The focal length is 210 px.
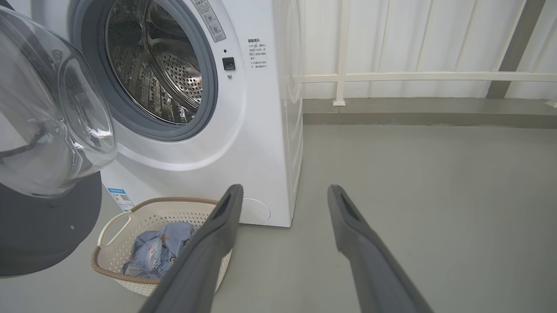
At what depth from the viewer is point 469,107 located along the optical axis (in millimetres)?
1043

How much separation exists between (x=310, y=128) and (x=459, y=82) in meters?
0.83

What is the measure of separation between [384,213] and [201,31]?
25.25 inches

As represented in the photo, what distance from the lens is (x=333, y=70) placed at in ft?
3.76

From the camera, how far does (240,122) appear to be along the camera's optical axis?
43.7 centimetres

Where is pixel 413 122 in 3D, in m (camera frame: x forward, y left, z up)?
(1.059, -0.682, 0.165)

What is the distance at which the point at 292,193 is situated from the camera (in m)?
0.58

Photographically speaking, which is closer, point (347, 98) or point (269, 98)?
point (269, 98)

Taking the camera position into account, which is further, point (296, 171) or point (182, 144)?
point (296, 171)

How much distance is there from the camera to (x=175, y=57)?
0.68 metres

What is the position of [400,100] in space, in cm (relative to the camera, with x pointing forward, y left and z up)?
(118.4, -68.6, 30.5)

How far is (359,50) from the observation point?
1.08 metres

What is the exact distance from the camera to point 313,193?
28.53 inches

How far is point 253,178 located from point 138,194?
381mm

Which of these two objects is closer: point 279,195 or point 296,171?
point 279,195

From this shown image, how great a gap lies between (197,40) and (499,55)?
4.389ft

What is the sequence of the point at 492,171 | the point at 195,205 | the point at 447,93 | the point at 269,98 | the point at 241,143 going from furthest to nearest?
1. the point at 447,93
2. the point at 492,171
3. the point at 195,205
4. the point at 241,143
5. the point at 269,98

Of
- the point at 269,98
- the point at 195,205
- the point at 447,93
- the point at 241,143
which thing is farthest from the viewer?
the point at 447,93

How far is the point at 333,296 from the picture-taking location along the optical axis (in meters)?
0.45

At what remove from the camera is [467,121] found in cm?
100.3

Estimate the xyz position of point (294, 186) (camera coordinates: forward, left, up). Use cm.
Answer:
(64.6, -5.5, -9.3)

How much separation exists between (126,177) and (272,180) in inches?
16.53

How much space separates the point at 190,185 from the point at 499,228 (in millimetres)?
826
